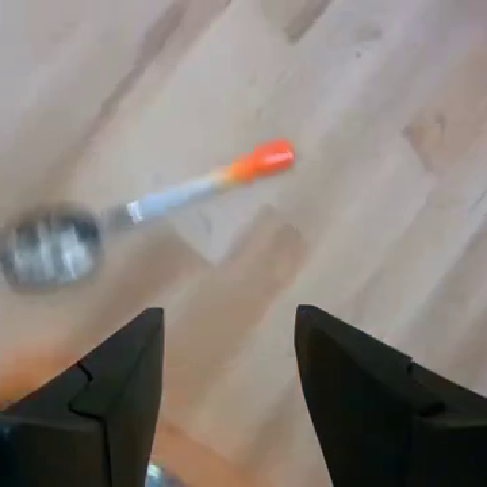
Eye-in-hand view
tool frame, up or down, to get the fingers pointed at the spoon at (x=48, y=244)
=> down
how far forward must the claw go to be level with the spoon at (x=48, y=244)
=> 11.7 cm
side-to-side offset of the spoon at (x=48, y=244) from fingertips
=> left: 8.5 cm
